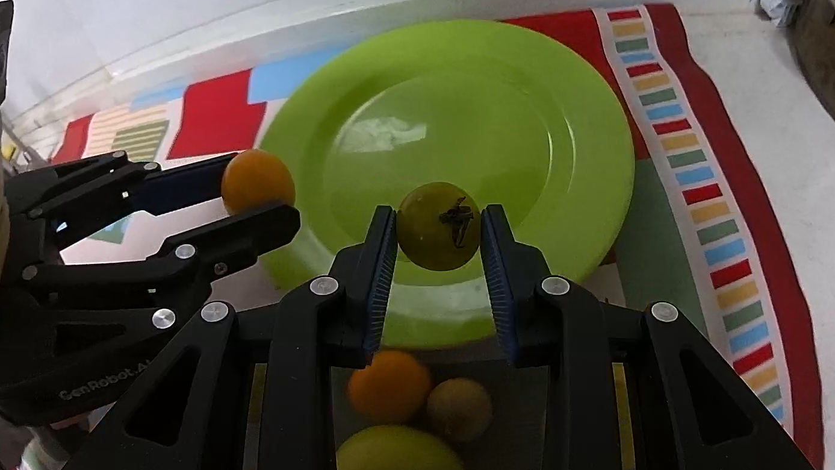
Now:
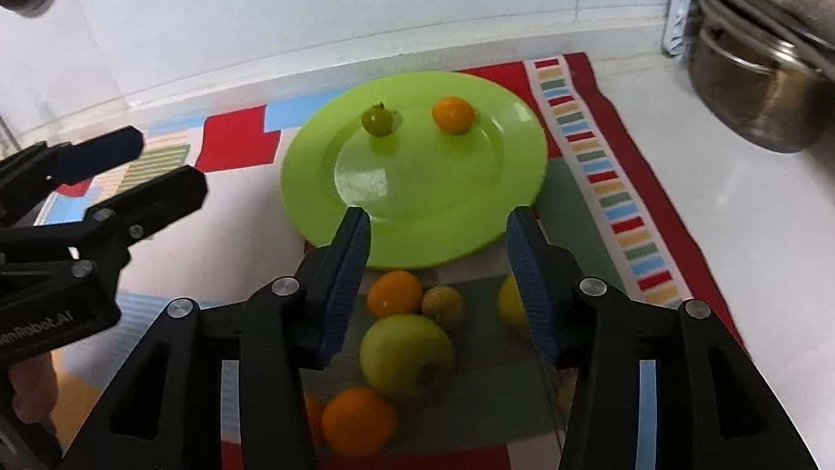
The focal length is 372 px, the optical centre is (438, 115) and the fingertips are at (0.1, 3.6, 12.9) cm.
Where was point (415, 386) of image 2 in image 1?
out of view
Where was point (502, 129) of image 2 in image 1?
[565, 109]
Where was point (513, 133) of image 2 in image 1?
[581, 115]
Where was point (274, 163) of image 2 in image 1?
[257, 145]
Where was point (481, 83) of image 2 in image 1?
[536, 39]
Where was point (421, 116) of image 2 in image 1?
[451, 84]
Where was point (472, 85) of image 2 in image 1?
[522, 41]
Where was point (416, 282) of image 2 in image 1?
[422, 372]
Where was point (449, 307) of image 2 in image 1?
[465, 412]
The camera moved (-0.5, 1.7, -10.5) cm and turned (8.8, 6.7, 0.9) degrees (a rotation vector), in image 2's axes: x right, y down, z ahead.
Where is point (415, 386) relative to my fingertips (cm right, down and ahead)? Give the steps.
Same point in image 1: out of view, so can't triangulate
Depth by eye ≈ 14.8 cm
Right of the camera ≈ -1.1 cm
Down from the camera ≈ 13.4 cm
Offset = (right, down, depth) - fingertips = (-1.1, 13.4, 14.8) - (0.1, 3.6, 12.9) = (-1.2, 9.8, 1.9) cm
Would closing now pinch that exact spot? no
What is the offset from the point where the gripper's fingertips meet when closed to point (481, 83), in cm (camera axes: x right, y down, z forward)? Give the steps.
Same point in image 1: (536, 39)
Lens distortion: too large to triangulate
Depth by eye ≈ 36.1 cm
Right of the camera = (x - centre x) × depth / focal length = (481 - 438) × 36.1 / 372 = 4.2 cm
Down from the camera = (y - centre y) × depth / focal length = (83 - 115) × 36.1 / 372 = -3.1 cm
Offset = (right, down, depth) - fingertips = (4.2, -3.1, 36.1) - (0.1, 3.6, 12.9) = (4.1, -6.7, 23.2) cm
Would closing now pinch that exact spot? no
